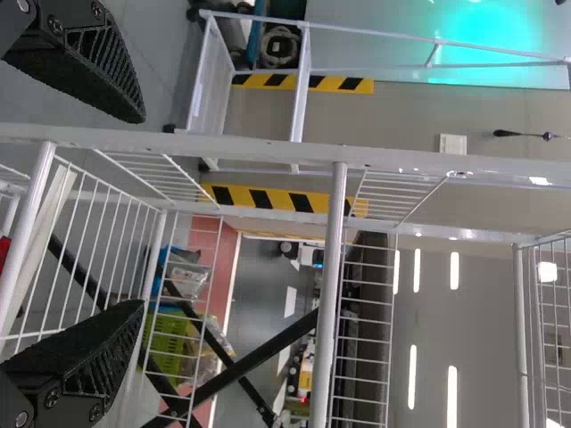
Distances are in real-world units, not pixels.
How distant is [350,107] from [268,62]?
507mm

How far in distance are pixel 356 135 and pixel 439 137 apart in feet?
1.236

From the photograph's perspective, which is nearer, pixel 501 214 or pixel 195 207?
pixel 195 207

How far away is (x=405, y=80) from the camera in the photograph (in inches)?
67.24

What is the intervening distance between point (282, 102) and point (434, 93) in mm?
738

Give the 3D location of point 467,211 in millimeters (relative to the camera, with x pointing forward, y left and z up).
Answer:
(1505, -787, -5)

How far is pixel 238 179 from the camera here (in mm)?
1675

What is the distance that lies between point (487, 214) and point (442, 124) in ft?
1.508

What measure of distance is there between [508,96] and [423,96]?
38.7 centimetres

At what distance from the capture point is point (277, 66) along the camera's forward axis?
5.982 feet

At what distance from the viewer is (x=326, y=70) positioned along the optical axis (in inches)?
69.11

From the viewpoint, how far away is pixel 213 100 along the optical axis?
164.3 cm

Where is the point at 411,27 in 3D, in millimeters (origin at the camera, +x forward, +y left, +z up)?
(1806, -659, 955)

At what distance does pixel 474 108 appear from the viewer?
162.8cm

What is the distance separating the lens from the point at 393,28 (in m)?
1.817

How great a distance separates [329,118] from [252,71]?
481 mm

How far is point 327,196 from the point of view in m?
1.602

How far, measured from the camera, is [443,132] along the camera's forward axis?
5.289ft

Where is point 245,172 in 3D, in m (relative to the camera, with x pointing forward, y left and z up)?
(1.680, 0.187, 0.182)

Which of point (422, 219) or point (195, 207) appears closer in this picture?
point (195, 207)
